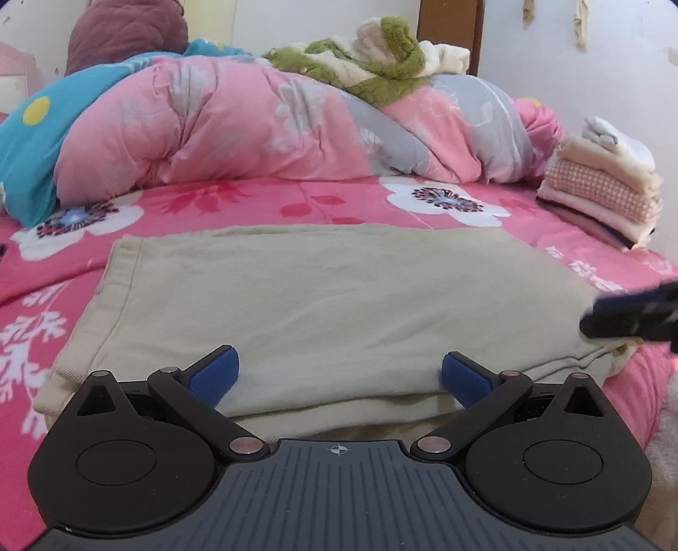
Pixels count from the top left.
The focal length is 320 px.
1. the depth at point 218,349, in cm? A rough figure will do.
It's 12cm away.
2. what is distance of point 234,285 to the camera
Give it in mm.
Roughly 201mm from the viewpoint.
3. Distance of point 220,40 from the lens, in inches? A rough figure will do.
Close to 60in.
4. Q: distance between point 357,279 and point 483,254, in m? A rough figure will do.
Around 0.16m.
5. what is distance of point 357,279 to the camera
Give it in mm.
Somewhere near 231mm.
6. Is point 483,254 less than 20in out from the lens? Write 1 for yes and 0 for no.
1
